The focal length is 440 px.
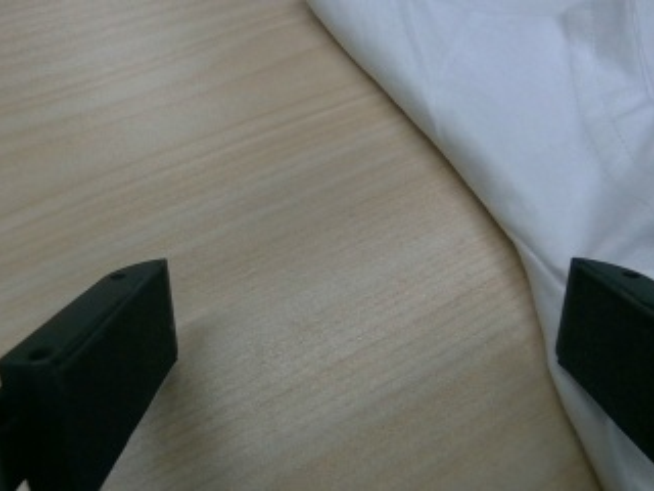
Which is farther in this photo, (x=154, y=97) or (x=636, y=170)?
(x=154, y=97)

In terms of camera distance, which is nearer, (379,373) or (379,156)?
(379,373)

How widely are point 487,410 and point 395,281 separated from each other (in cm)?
3.7

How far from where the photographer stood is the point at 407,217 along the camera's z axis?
125 millimetres

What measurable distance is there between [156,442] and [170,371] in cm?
1.5

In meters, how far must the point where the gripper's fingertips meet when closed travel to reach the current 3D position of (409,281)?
0.011

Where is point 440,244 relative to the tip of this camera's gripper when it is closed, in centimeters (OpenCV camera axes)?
(2.0, -0.7, 0.9)

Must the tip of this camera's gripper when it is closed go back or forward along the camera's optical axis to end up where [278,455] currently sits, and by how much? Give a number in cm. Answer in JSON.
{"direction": "back", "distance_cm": 1.8}

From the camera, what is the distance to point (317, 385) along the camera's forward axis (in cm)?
10.2

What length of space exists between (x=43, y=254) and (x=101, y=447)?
0.071 meters

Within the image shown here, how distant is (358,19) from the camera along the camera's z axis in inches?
6.05

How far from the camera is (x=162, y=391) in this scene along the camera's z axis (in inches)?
3.93

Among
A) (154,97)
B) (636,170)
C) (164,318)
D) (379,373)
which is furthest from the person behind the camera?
(154,97)

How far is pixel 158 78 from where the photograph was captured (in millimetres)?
150

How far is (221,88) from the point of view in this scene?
14.8 cm

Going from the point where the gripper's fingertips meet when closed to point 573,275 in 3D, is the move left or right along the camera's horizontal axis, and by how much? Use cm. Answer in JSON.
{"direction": "right", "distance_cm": 3.5}

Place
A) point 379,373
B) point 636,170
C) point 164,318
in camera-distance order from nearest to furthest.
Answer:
point 164,318, point 379,373, point 636,170

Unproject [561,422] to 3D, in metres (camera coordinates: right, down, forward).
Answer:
(0.053, 0.040, 0.099)

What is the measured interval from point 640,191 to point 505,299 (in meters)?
0.050

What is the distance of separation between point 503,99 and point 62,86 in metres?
0.145

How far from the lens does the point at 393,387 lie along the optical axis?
10.2 cm

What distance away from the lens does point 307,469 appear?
0.093 meters

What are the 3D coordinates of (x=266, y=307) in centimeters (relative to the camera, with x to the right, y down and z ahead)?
(-1.5, 1.6, 11.0)

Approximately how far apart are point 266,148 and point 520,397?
9.7cm

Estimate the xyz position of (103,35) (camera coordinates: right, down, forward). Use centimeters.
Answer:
(-8.2, -7.7, 16.0)

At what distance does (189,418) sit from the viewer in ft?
0.319

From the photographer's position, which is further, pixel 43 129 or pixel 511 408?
pixel 43 129
